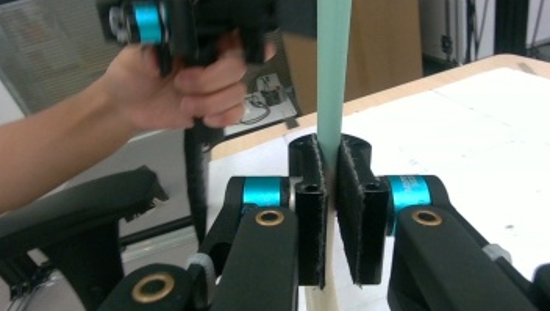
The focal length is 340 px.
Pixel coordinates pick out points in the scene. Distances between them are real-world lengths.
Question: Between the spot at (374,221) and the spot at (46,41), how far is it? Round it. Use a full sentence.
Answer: Between the spot at (46,41) and the spot at (374,221), the distance is 274 centimetres.

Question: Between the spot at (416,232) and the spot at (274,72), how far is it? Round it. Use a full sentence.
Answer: Between the spot at (274,72) and the spot at (416,232), the distance is 248 centimetres.

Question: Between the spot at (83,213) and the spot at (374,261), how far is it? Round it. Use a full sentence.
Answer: Between the spot at (374,261) and the spot at (83,213), the distance is 41 centimetres.

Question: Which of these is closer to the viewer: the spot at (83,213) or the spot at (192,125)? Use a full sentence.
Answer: For the spot at (83,213) versus the spot at (192,125), closer to the camera is the spot at (192,125).

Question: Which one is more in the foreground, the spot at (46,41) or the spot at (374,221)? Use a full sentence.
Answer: Comparing the spot at (46,41) with the spot at (374,221), the nearer to the camera is the spot at (374,221).

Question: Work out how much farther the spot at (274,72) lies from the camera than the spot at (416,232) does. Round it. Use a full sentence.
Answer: Behind the spot at (416,232), at a greater camera distance, sits the spot at (274,72), by 240 centimetres.

